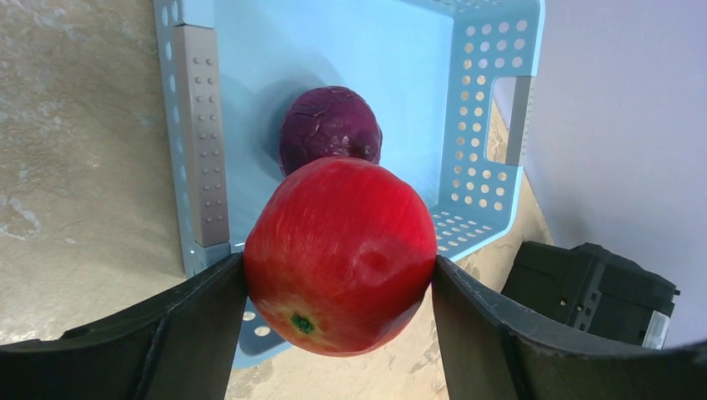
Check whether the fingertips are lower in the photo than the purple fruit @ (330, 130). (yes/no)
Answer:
Yes.
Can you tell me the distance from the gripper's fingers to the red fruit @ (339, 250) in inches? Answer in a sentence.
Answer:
It's 1.4 inches.
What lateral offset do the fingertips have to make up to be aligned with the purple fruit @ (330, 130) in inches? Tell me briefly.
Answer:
Estimate: 0.3 inches left.
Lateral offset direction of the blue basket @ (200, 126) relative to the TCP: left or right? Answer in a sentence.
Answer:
The answer is left.
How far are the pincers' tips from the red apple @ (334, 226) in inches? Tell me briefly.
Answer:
1.5 inches.
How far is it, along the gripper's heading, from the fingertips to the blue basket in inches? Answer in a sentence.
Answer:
I'd say 0.9 inches.
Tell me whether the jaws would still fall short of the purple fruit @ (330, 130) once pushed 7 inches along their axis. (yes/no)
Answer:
no
